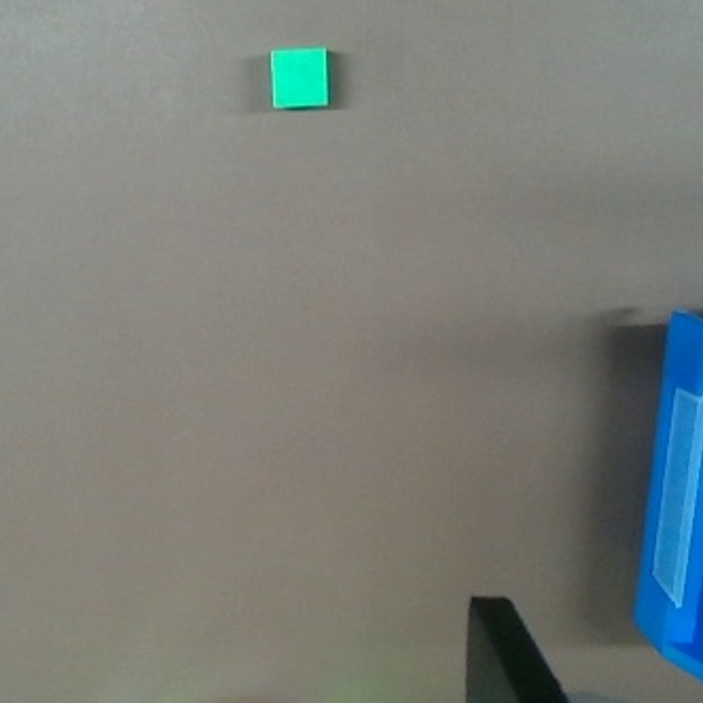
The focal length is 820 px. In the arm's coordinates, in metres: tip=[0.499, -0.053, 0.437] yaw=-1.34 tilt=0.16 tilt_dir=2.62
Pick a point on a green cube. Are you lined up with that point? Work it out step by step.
Green cube: pixel (299, 70)
Spot straight below the gripper: (331, 301)
Gap right in the picture ≈ -0.016 m
Gap up in the picture ≈ 0.155 m
Picture right, in the arm's axes = (cos(yaw), sin(yaw)) = (cos(-1.34), sin(-1.34)) = (0.229, -0.973)
Picture up, in the arm's axes = (-sin(yaw), cos(yaw)) = (0.973, 0.229)
Move = gap right × picture right + gap up × picture up = -0.016 × (0.229, -0.973) + 0.155 × (0.973, 0.229) = (0.147, 0.051) m
Goal = tip + move = (0.499, -0.053) + (0.147, 0.051) = (0.646, -0.002) m
Distance to move = √(0.147² + 0.051²) = 0.156 m
Lined up (within 0.02 m)? 0.156 ≥ 0.02, so no
